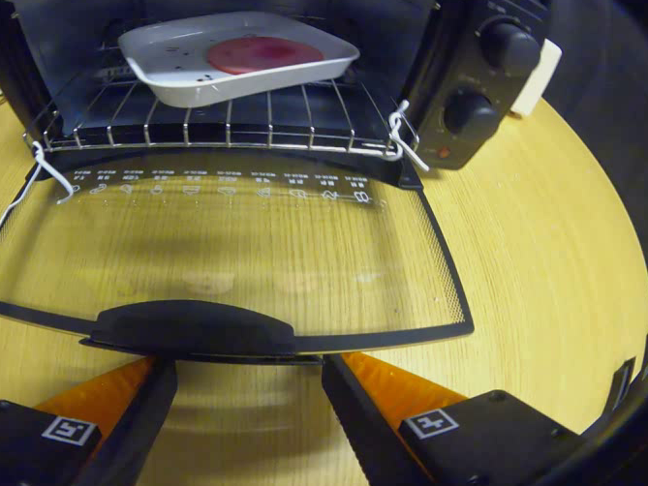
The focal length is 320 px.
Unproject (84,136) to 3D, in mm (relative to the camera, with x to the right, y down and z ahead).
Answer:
(-147, -77, 147)

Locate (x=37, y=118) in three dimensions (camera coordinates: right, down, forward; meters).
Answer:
(-0.179, -0.093, 0.126)

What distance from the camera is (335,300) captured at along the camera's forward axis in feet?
0.627

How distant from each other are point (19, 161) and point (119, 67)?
150 mm

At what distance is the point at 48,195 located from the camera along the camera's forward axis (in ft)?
0.569

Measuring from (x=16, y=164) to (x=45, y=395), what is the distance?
0.251 meters

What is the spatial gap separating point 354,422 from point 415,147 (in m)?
0.189

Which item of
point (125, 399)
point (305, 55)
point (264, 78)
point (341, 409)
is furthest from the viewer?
point (305, 55)

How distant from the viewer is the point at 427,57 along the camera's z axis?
0.493 feet

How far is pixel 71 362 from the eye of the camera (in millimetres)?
134

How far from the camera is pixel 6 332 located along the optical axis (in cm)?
12.6

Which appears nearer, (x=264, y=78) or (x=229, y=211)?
(x=264, y=78)

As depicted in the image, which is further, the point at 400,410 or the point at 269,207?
the point at 269,207

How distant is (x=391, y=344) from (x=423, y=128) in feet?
0.511

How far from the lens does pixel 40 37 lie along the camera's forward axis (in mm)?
93

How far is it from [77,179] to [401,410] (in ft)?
0.871

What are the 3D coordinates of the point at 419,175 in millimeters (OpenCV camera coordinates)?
(85, -64, 261)

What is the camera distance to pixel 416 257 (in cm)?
22.0

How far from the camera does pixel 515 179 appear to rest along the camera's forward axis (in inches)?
11.54

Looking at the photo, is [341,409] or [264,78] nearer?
[341,409]

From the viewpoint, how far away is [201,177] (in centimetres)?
21.1

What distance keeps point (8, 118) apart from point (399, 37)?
0.447 meters

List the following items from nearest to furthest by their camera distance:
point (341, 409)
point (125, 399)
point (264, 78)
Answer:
point (125, 399)
point (341, 409)
point (264, 78)
